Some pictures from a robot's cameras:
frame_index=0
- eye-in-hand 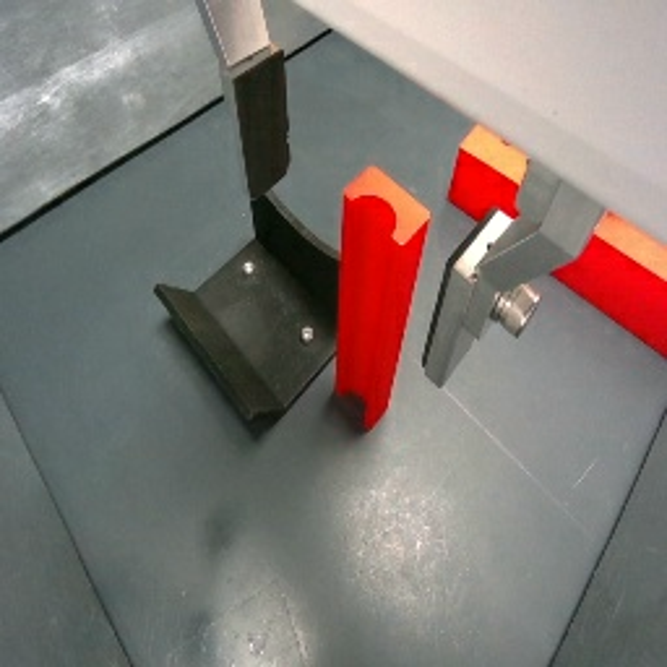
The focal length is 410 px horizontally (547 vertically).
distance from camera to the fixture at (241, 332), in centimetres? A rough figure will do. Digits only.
33
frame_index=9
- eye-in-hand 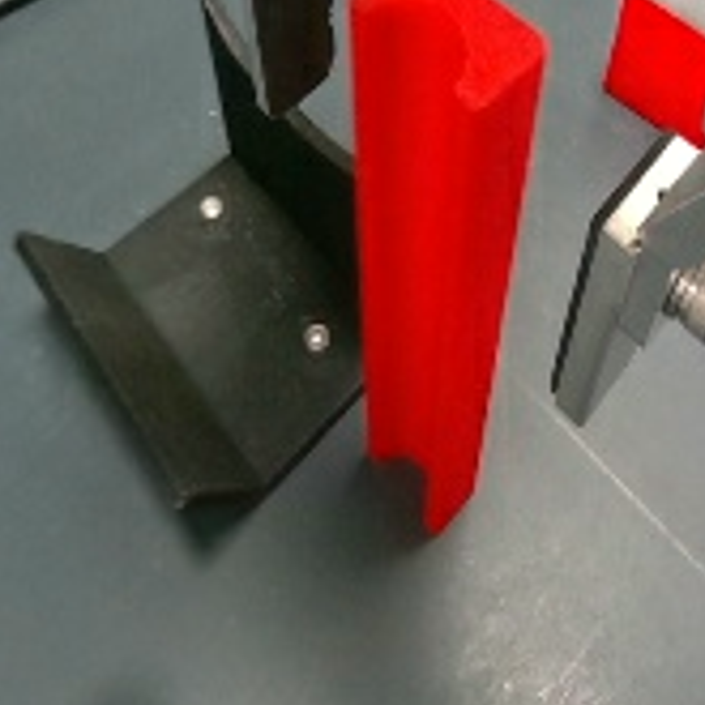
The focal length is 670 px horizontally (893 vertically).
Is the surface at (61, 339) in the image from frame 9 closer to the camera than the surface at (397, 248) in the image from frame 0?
no
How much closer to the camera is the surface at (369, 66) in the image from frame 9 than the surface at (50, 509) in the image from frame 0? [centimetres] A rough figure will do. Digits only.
12
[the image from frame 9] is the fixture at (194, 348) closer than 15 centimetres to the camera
no
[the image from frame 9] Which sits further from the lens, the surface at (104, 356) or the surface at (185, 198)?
surface at (185, 198)
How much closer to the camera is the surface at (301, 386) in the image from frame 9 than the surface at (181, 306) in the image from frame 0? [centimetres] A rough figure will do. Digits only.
5
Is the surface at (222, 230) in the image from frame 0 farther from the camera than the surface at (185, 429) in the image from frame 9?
yes
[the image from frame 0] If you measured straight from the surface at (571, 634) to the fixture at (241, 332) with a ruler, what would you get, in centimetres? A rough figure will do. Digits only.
27
